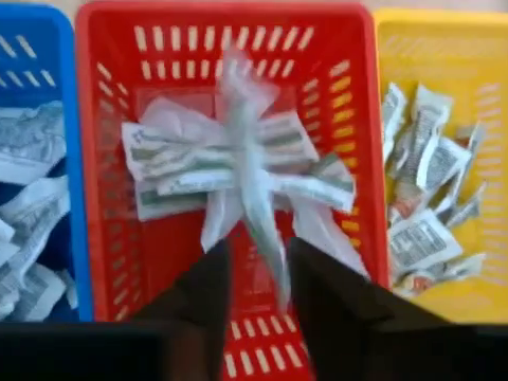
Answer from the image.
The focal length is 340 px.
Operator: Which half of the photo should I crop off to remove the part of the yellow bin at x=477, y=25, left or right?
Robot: Right
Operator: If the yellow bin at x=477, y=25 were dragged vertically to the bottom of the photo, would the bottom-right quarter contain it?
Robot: Yes
